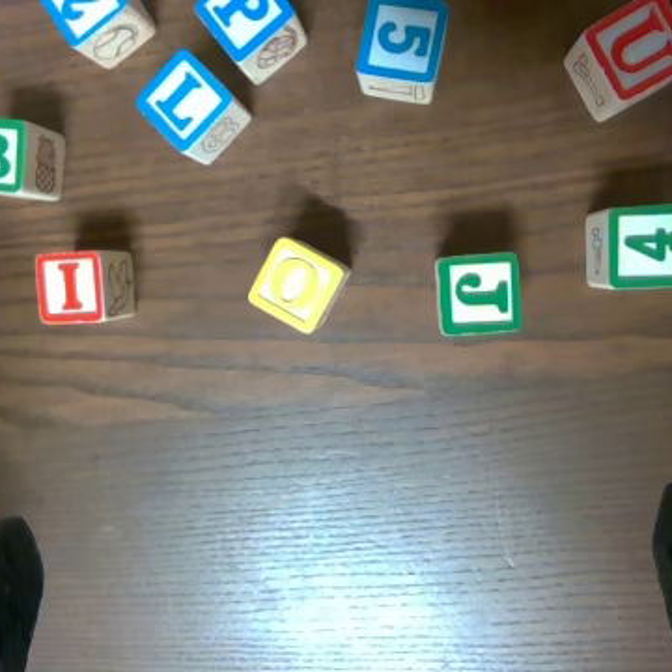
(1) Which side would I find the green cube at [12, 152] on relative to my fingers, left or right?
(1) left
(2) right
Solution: 1
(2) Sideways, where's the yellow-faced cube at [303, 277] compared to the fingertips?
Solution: 0.011m to the left.
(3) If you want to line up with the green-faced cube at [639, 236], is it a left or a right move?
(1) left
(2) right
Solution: 2
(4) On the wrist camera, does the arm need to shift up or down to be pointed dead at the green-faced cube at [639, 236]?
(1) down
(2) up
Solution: 2
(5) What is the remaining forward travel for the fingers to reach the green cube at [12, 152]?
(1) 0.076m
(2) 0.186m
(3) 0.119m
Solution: 2
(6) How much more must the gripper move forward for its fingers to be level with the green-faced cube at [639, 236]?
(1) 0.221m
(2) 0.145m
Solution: 2
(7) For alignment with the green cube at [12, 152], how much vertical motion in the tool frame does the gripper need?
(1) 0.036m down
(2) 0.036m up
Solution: 2
